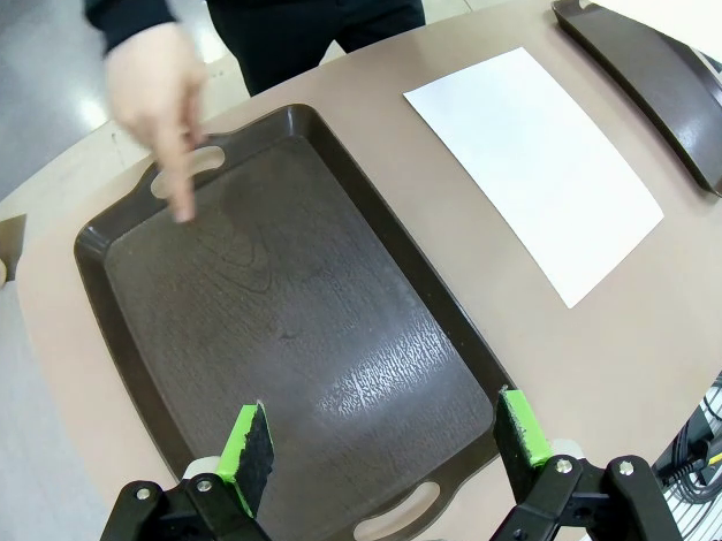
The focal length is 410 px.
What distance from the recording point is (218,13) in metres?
0.515

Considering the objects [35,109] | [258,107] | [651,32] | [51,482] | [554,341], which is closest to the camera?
[554,341]

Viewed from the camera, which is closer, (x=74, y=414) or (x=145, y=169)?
(x=74, y=414)

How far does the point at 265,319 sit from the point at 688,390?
485 millimetres

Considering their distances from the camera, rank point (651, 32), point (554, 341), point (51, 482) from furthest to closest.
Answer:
1. point (51, 482)
2. point (651, 32)
3. point (554, 341)

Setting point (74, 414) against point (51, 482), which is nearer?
point (74, 414)

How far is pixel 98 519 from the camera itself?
3.542 feet

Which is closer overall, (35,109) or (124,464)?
(124,464)

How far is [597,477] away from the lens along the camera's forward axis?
8.4cm

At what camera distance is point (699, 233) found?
1.420ft

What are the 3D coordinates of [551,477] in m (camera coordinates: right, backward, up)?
(0.045, -0.082, -0.048)

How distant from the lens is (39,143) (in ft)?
4.782

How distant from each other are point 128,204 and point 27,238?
5.012ft

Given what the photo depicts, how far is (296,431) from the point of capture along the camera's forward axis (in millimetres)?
339

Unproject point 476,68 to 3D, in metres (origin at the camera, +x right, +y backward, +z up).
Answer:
(0.145, -0.474, 0.259)

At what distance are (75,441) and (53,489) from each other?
1.343 meters

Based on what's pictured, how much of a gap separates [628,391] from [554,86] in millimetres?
391

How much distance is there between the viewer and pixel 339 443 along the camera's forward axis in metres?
0.338

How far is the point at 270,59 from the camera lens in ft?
1.946

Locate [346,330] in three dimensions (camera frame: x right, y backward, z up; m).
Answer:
(-0.014, -0.368, -0.054)

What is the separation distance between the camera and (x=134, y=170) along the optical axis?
1.319 feet

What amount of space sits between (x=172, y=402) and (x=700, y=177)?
27.70 inches

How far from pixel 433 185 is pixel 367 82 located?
15.4 cm
